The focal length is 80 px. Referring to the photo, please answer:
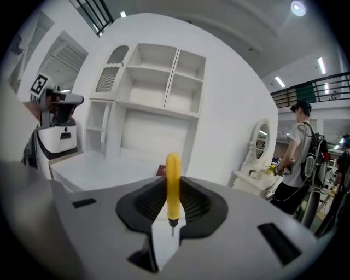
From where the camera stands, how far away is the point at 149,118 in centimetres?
84.5

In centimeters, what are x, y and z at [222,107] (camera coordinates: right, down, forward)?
(55.4, -34.9, 85.3)

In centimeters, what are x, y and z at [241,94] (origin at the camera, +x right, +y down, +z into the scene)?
(90.4, -57.7, 86.4)

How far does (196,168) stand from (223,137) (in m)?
0.472

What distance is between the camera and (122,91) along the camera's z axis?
0.595 metres

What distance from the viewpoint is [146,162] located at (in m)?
0.787

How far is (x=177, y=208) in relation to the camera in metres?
0.103

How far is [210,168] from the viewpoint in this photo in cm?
91.2

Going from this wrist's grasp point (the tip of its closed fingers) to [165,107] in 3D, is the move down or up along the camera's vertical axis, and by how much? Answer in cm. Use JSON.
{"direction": "up", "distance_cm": 27.9}

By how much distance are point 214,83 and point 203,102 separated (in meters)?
0.469

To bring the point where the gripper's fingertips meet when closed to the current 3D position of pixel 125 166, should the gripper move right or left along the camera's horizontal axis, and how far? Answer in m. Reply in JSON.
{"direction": "left", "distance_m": 0.407}

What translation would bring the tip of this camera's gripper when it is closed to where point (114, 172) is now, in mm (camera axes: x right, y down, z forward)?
(-419, 198, 372)

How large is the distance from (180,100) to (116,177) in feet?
2.943

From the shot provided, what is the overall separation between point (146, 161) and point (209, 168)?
72.0 cm

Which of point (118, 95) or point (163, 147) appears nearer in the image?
point (118, 95)

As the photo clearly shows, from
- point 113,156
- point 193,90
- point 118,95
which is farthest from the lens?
point 193,90

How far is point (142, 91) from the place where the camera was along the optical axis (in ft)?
2.584

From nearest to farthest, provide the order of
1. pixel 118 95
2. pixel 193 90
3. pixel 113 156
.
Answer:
pixel 118 95 < pixel 113 156 < pixel 193 90

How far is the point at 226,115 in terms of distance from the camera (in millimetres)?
866

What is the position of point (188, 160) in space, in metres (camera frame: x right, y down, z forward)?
(0.118, 0.205, 0.715)

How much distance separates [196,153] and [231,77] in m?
1.115

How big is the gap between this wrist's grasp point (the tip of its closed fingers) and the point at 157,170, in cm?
65.3

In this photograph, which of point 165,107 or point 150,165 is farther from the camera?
point 150,165

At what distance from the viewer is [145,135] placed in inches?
33.69

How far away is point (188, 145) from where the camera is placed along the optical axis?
0.775 m

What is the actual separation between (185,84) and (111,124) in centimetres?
74.8

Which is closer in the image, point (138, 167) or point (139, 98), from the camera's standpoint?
point (138, 167)
